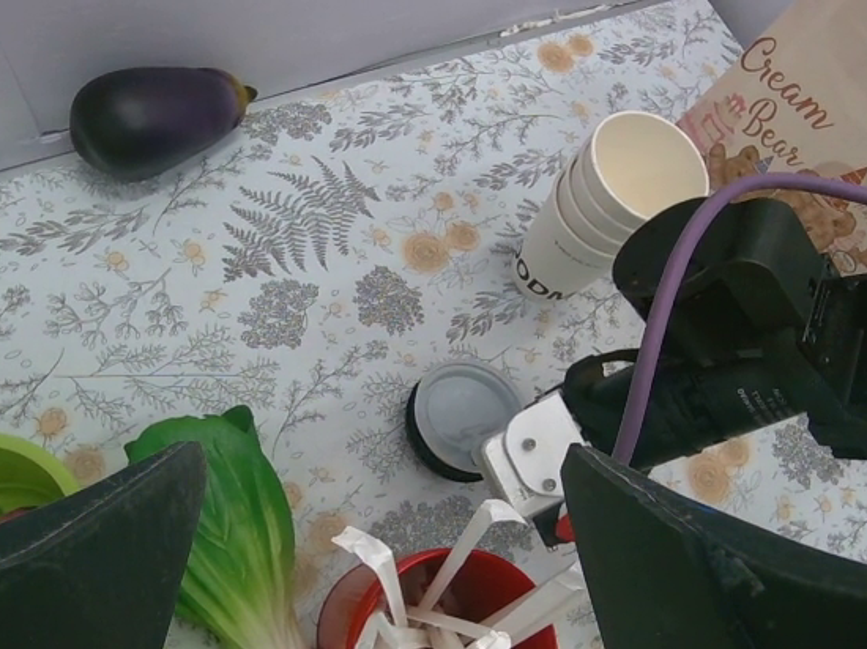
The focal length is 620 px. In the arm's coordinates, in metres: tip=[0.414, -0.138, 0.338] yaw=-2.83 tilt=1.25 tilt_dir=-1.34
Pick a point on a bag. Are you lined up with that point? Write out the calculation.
Bag: pixel (814, 98)
Where the gripper would land if lowered vertically: (289, 557)
Error right in the image: about 0.321 m
Error up in the image: about 0.294 m
Image right, in the arm's axes = (cos(yaw), sin(yaw)) = (cos(-2.83), sin(-2.83)) = (-0.952, -0.307)
Image up, in the arm's axes = (-sin(yaw), cos(yaw)) = (0.307, -0.952)
Move = error right * image right + error up * image up = 0.321 * (-0.952, -0.307) + 0.294 * (0.307, -0.952) = (-0.215, -0.378) m
Target = tip + move = (0.414, -0.138) + (-0.215, -0.378) = (0.199, -0.516) m
Distance to move = sqrt((-0.215)^2 + (-0.378)^2) = 0.435 m
Lined up (within 0.02 m)? 0.435 >= 0.02, so no
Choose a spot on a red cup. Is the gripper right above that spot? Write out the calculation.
Red cup: pixel (487, 582)
Where the gripper would land if lowered vertically: (289, 557)
Error right in the image: about 0.104 m
Error up in the image: about -0.018 m
Image right, in the arm's axes = (cos(yaw), sin(yaw)) = (cos(-2.83), sin(-2.83)) = (-0.952, -0.307)
Image up, in the arm's axes = (-sin(yaw), cos(yaw)) = (0.307, -0.952)
Move = error right * image right + error up * image up = 0.104 * (-0.952, -0.307) + (-0.018) * (0.307, -0.952) = (-0.105, -0.015) m
Target = tip + move = (0.414, -0.138) + (-0.105, -0.015) = (0.309, -0.153) m
Distance to move = sqrt((-0.105)^2 + (-0.015)^2) = 0.106 m
Lined up (within 0.02 m)? 0.106 >= 0.02, so no
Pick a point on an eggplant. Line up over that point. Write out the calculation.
Eggplant: pixel (141, 122)
Where the gripper would land if lowered vertically: (289, 557)
Error right in the image: about -0.129 m
Error up in the image: about 0.299 m
Image right, in the arm's axes = (cos(yaw), sin(yaw)) = (cos(-2.83), sin(-2.83)) = (-0.952, -0.307)
Image up, in the arm's axes = (-sin(yaw), cos(yaw)) = (0.307, -0.952)
Move = error right * image right + error up * image up = -0.129 * (-0.952, -0.307) + 0.299 * (0.307, -0.952) = (0.215, -0.245) m
Target = tip + move = (0.414, -0.138) + (0.215, -0.245) = (0.629, -0.383) m
Distance to move = sqrt(0.215^2 + (-0.245)^2) = 0.326 m
Lined up before the move (within 0.02 m)? 0.326 >= 0.02, so no
